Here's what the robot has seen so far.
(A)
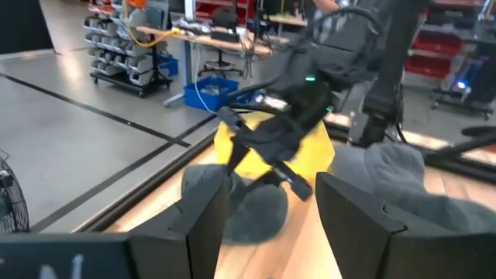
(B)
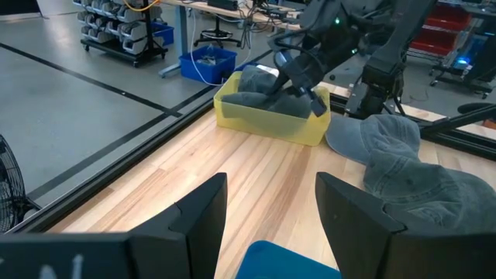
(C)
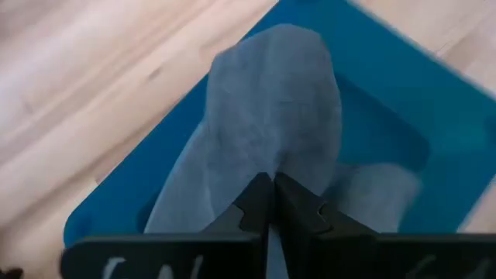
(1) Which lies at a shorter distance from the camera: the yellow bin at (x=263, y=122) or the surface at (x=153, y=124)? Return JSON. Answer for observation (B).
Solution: {"estimate": "yellow bin at (x=263, y=122)"}
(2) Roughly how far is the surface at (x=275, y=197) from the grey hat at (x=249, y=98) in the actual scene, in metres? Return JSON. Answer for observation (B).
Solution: {"estimate_m": 0.23}
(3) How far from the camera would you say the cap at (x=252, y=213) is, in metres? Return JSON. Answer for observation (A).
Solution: {"estimate_m": 0.41}
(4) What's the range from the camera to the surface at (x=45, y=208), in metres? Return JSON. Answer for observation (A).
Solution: {"estimate_m": 1.59}
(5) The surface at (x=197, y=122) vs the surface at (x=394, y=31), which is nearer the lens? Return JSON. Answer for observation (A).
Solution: {"estimate": "surface at (x=394, y=31)"}
